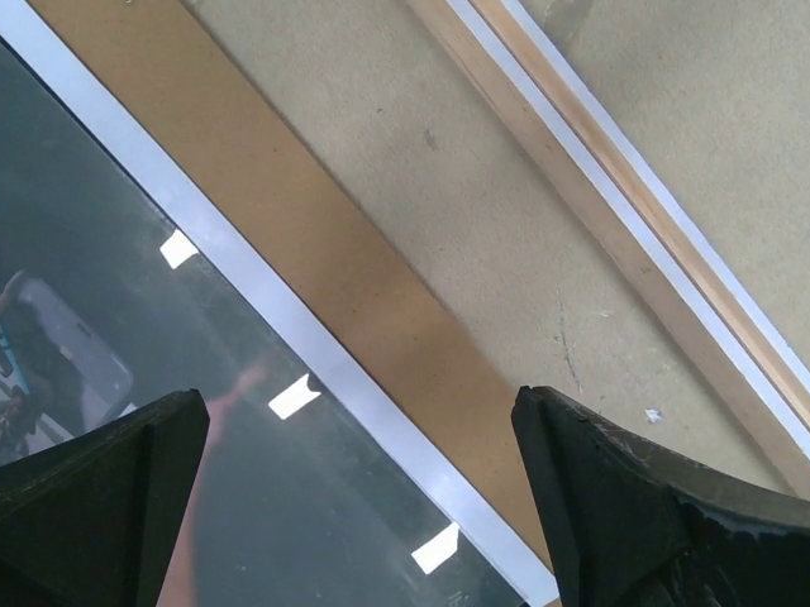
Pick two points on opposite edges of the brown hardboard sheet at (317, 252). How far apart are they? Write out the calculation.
Physical size ≈ 4.0 cm
Opposite edges: (286, 281), (361, 213)
Size in pixels = √((361 - 286)² + (281 - 213)²) = 101 px
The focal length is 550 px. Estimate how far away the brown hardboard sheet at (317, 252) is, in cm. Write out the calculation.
Distance = focal length × physical size / size in pixels = 550 × 4.0 / 101 = 21.8 cm
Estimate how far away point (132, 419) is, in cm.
11.5
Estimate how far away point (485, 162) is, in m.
0.20
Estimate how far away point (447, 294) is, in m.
0.21
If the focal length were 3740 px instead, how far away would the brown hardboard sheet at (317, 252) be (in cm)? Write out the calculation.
Distance = focal length × physical size / size in pixels = 3740 × 4.0 / 101 = 148.1 cm
